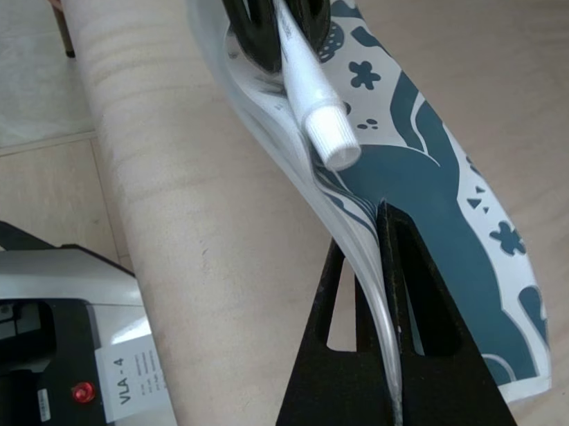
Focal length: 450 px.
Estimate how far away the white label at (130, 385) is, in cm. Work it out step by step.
Actual size ≈ 10.3 cm
Endpoints: (119, 343), (138, 412)
Apparent size = sqrt((138 - 119)^2 + (412 - 343)^2) = 72 px
Distance = focal length * actual size / apparent size = 450 * 10.3 / 72 = 64.4 cm
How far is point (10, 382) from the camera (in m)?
0.636
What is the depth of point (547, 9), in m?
0.291
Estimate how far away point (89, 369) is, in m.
0.635
